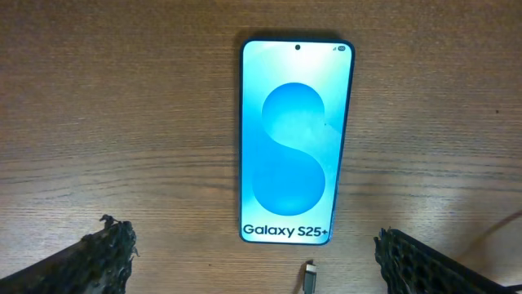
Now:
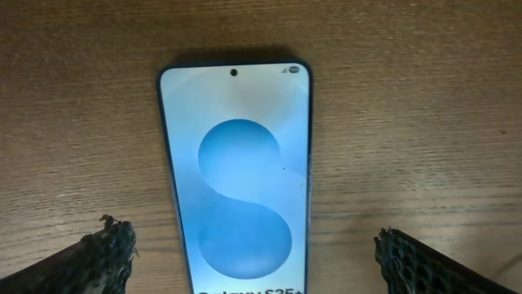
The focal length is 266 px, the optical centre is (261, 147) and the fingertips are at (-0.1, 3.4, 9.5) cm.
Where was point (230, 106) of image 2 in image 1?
[291, 72]
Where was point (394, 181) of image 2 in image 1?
[408, 145]
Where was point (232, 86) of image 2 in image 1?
[295, 57]
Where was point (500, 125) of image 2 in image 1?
[494, 106]
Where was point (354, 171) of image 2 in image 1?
[377, 134]
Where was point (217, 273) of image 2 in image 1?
[263, 208]
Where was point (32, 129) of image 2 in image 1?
[140, 80]
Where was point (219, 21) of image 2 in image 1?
[290, 9]
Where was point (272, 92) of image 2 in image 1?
[324, 64]
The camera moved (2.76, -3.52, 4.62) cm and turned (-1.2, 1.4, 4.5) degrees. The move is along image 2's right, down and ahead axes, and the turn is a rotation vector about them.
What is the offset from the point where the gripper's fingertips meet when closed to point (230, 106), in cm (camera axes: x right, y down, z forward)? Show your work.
Same point in image 1: (291, 72)
Lens distortion: small
With the camera's turn undone = (291, 72) rotated by (1.2, -1.4, -4.5) degrees = (278, 64)
Shift in x = 278 - 230 = 48 px
Pixels from centre = 278 - 261 = 17 px
Depth = (focal length * move right - pixels from centre * move ahead) / shift = (266 * 2.76 - 17 * 4.62) / 48 = (734.16 - 78.54) / 48 = 655.62 / 48 = 13.7 cm
Right of the camera = (x - centre x) * depth / focal length = (230 - 261) * 13.7 / 266 = -1.6 cm
Down from the camera = (y - centre y) * depth / focal length = (106 - 147) * 13.7 / 266 = -2.1 cm
Offset = (right, down, depth) - fingertips = (-1.6, -2.1, 13.7) - (-0.1, 3.4, 9.5) = (-1.5, -5.5, 4.2) cm
If I closed now, would that point be between the fingertips? no
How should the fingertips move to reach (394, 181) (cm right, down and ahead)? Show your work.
Same point in image 1: (408, 145)
Lens distortion: small
With the camera's turn undone = (408, 145) rotated by (1.2, -1.4, -4.5) degrees = (399, 128)
Shift in y = 128 - 181 = -53 px
Pixels from centre = 128 - 147 = -19 px
Depth = (focal length * move down - pixels from centre * move ahead) / shift = (266 * (-3.52) - (-19) * 4.62) / (-53) = (-936.32 - (-87.78)) / (-53) = -848.54 / (-53) = 16.0 cm
Right of the camera = (x - centre x) * depth / focal length = (394 - 261) * 16.0 / 266 = 8.0 cm
Down from the camera = (y - centre y) * depth / focal length = (181 - 147) * 16.0 / 266 = 2.0 cm
Offset = (right, down, depth) - fingertips = (8.0, 2.0, 16.0) - (-0.1, 3.4, 9.5) = (8.1, -1.4, 6.5) cm
If I closed now, would that point be between the fingertips? no
